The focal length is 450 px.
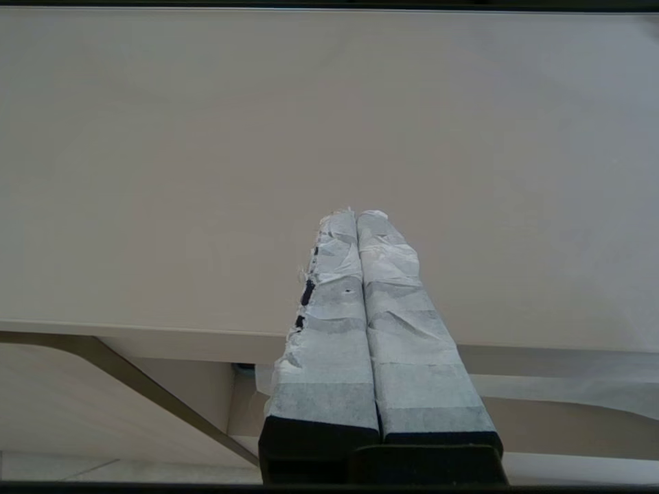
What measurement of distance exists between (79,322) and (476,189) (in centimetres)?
23.8

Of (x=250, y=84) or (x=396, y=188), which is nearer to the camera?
(x=396, y=188)

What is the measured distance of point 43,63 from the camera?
0.333 metres

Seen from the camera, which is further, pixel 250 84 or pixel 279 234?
pixel 250 84

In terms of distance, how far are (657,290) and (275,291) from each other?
205 millimetres

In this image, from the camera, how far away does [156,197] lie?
269 millimetres

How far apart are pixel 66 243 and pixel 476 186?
0.805 feet

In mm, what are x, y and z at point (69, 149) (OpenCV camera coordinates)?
(-172, -65, 288)

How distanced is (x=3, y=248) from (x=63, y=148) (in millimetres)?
79

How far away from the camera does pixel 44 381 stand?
27.3 centimetres

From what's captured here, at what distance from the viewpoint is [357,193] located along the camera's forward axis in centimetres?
27.3

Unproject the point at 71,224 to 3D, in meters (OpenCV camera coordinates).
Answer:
(-0.152, -0.013, 0.257)

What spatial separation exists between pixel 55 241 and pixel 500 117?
293 millimetres

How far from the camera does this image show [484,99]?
0.317 m

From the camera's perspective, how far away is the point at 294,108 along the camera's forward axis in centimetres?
31.0

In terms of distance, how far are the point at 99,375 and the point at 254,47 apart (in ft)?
0.850

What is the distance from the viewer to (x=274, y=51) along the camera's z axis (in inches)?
13.51

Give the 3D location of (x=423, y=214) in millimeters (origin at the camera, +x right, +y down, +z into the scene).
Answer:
(55, -19, 265)

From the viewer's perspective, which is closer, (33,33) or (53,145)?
(53,145)

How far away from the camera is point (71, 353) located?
233 mm

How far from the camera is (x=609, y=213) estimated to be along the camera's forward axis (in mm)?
267
